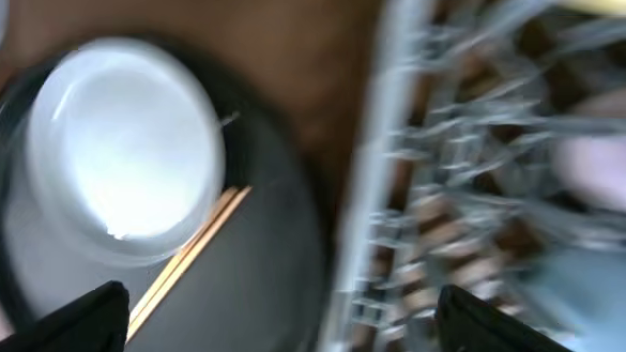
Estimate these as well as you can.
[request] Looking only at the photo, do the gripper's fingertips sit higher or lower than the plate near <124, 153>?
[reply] Lower
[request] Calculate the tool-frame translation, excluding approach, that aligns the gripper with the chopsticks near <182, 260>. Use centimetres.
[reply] 9.1cm left / 13.4cm down
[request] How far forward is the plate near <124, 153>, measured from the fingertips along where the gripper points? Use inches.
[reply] 8.8in
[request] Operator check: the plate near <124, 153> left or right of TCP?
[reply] Left
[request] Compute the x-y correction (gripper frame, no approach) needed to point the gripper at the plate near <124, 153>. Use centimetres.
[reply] 14.4cm left / 4.4cm down
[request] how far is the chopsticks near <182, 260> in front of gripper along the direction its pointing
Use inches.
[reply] 7.3in
